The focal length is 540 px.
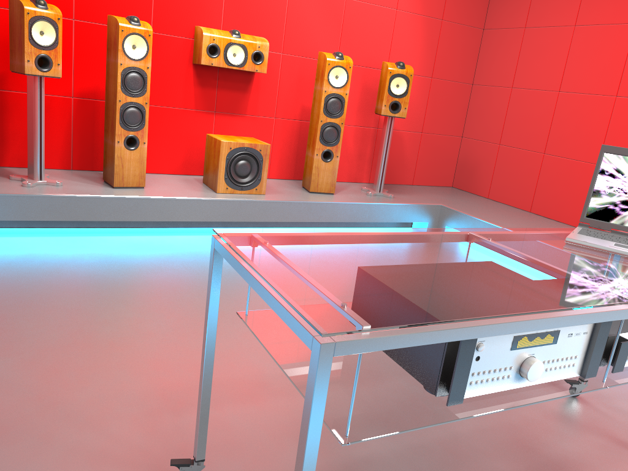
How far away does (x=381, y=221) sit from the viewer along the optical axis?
4.20m

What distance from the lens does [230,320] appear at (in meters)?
2.40

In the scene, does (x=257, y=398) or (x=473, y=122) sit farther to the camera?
(x=473, y=122)

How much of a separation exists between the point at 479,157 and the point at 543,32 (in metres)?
1.19

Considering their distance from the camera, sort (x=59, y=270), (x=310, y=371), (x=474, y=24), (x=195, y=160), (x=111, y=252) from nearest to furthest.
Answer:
(x=310, y=371)
(x=59, y=270)
(x=111, y=252)
(x=195, y=160)
(x=474, y=24)

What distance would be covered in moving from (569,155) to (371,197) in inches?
62.3

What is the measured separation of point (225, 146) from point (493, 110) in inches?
104

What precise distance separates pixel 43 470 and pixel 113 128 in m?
2.41

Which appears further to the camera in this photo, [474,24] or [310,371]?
[474,24]

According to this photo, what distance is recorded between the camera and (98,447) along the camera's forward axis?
4.94ft

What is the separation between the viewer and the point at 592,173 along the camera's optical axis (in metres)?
4.11

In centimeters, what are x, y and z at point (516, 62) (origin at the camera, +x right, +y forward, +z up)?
(176, 474, 151)

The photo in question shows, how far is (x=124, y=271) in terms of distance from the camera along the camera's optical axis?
279 centimetres

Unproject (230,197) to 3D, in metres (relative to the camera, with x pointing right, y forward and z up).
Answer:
(-0.56, 3.66, 0.26)

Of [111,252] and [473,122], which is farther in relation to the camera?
[473,122]

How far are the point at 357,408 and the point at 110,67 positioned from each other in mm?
3042

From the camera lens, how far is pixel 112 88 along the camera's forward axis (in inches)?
132

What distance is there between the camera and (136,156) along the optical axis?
137 inches

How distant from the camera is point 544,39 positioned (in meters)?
4.48

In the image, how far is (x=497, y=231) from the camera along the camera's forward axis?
163 centimetres

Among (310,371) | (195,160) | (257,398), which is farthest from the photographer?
(195,160)

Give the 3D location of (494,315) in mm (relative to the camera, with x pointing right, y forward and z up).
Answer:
(317, 954, -140)

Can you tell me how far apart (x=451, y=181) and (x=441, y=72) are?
107cm
